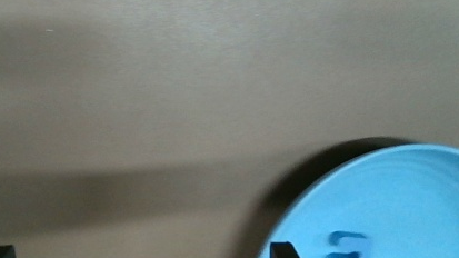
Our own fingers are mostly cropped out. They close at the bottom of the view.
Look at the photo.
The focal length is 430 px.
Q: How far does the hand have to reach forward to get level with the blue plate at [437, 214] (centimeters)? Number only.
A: 11
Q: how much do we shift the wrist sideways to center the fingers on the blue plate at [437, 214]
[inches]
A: right by 7
